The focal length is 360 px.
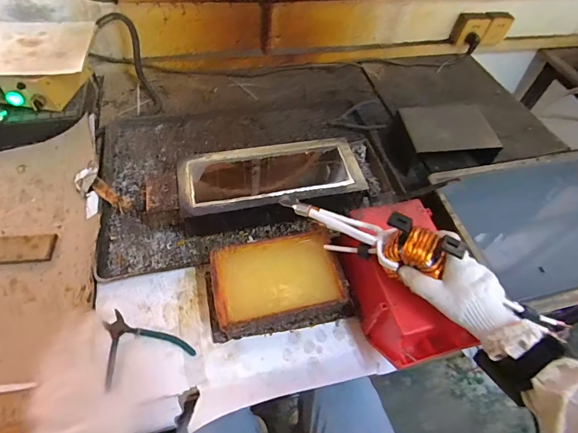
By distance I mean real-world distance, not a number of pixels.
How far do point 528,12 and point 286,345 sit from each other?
144.2cm

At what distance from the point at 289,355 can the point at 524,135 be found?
895 mm

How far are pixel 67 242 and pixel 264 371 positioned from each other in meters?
0.435

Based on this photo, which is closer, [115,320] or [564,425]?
[564,425]

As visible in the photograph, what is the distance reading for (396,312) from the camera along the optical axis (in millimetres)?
512

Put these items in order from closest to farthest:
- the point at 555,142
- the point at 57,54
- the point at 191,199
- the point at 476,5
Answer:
the point at 191,199, the point at 57,54, the point at 555,142, the point at 476,5

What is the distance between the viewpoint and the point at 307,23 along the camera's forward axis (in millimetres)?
998

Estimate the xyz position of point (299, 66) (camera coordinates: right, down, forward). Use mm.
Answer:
(33, -461, 1057)

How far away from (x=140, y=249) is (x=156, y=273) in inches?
2.36

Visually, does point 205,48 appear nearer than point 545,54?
Yes

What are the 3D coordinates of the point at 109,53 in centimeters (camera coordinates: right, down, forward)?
(-47.7, -43.6, 92.3)

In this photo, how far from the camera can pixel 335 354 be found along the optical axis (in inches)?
23.00

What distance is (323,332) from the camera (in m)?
0.604

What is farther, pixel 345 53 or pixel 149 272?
pixel 345 53

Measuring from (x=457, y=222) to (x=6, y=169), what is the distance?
36.22 inches

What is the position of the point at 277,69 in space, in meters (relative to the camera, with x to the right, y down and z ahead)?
(-0.036, -0.437, 1.028)

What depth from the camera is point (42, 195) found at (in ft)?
2.390

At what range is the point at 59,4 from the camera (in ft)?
2.663

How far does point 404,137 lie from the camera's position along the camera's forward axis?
83.3cm

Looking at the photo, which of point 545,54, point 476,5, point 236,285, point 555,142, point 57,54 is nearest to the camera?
point 236,285

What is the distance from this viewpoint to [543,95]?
4.474 feet

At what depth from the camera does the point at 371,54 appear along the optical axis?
114.1 centimetres

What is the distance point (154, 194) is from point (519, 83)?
4.672 feet
